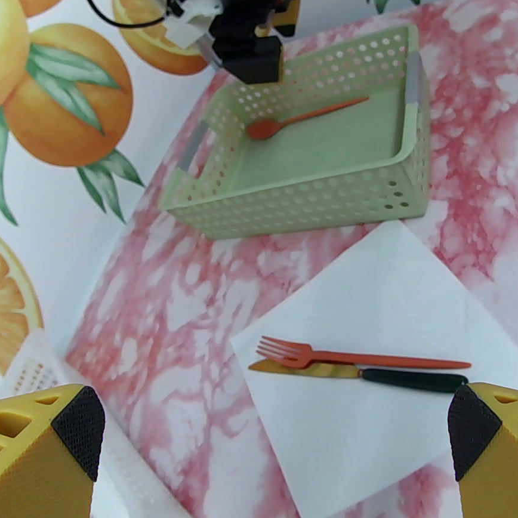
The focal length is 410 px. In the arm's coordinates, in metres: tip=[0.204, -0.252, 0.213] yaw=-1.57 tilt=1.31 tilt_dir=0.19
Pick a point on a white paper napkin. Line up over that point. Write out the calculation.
White paper napkin: at (345, 439)
Where the gripper would land: (434, 457)
Offset right in the picture ~ -0.064 m
Offset up in the picture ~ 0.031 m
Picture right, in the arm's axes = (cos(yaw), sin(yaw)) = (cos(-1.57), sin(-1.57)) = (0.001, -1.000)
Picture up, in the arm's axes = (-sin(yaw), cos(yaw)) = (1.000, 0.001)
Move = offset right * picture right + offset up * picture up = -0.064 * (0.001, -1.000) + 0.031 * (1.000, 0.001) = (0.031, 0.064) m
Goal = tip + move = (0.204, -0.252) + (0.031, 0.064) = (0.235, -0.188) m
Length of the move = sqrt(0.031**2 + 0.064**2) = 0.071 m
Lined up to begin with (within 0.02 m)? 0.071 >= 0.02, so no
